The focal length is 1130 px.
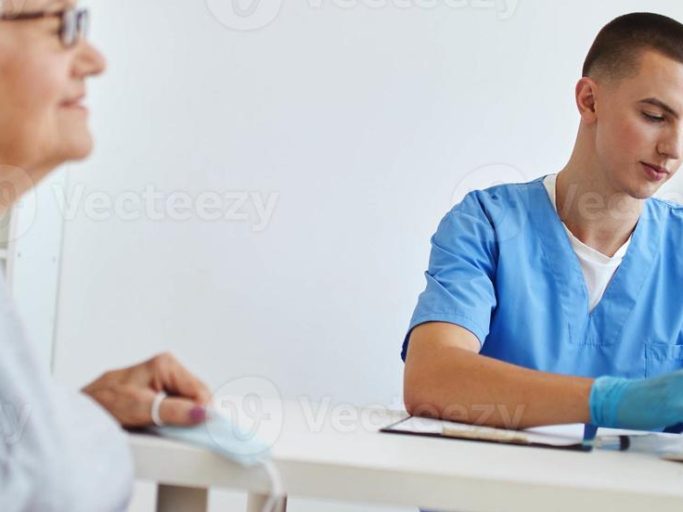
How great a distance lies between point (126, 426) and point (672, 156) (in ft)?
3.52

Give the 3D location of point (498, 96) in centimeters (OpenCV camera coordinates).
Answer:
(38, -39, 271)

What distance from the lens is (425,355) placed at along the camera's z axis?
1.64m

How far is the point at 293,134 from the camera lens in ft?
9.16

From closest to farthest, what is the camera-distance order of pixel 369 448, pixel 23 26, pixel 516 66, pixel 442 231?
pixel 23 26 < pixel 369 448 < pixel 442 231 < pixel 516 66

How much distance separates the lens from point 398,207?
274 cm

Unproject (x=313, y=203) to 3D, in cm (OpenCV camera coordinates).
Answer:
(-7, -13, 278)

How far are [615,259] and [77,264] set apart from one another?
1.54 m

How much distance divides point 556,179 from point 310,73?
3.34 feet

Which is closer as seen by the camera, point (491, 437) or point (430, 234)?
point (491, 437)

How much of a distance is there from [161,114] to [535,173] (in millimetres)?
953

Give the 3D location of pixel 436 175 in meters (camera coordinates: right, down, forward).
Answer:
(0.23, -0.19, 2.73)

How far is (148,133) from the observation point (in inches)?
113

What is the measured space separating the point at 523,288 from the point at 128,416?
813 millimetres

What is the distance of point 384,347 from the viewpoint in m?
2.73

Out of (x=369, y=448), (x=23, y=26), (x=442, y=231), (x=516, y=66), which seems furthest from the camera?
(x=516, y=66)

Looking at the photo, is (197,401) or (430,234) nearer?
(197,401)

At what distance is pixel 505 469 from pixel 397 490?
11 cm

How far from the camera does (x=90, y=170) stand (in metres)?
2.86

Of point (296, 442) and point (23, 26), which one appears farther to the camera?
point (296, 442)

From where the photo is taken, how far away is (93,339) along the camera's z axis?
9.44 ft

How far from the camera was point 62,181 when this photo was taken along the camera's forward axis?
282 cm

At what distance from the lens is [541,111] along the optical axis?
2.69m
